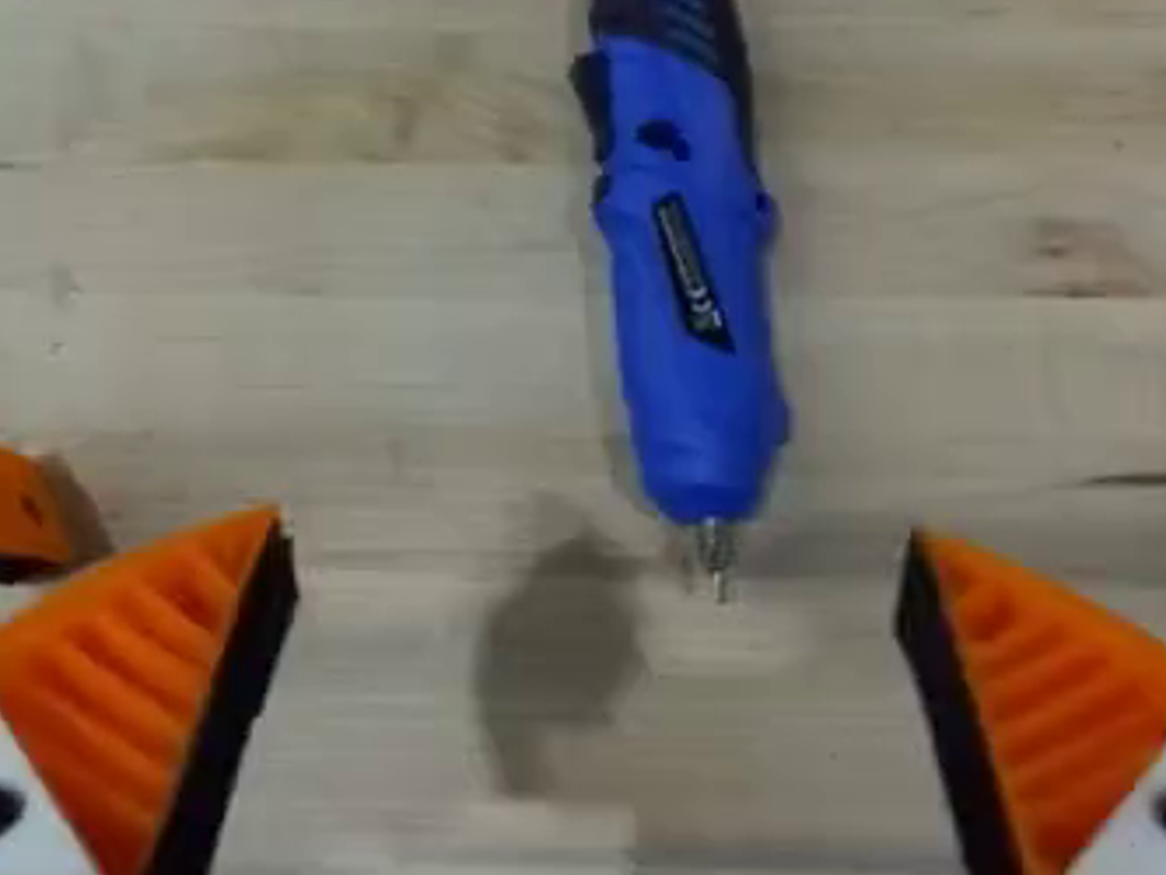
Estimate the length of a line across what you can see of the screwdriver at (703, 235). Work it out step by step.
Real size ≈ 5.4 cm
Endpoints: (602, 249), (776, 225)
Size in pixels = √((776 - 602)² + (249 - 225)²) = 176 px
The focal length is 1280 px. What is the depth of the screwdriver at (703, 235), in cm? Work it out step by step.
Distance from the camera = focal length × real size / size in pixels = 1280 × 5.4 / 176 = 39.3 cm
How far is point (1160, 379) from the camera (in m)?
0.410
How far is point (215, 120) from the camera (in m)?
0.443
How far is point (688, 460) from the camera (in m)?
0.374
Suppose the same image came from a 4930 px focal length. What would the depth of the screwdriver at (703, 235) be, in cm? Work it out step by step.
Distance from the camera = focal length × real size / size in pixels = 4930 × 5.4 / 176 = 151.3 cm
